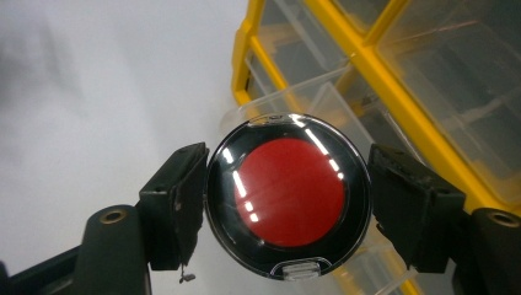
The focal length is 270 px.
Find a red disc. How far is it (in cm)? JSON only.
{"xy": [288, 176], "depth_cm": 8.5}
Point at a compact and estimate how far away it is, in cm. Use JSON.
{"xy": [288, 205], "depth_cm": 8.1}
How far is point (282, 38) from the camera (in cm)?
25.1
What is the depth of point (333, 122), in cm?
17.9
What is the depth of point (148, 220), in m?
0.063
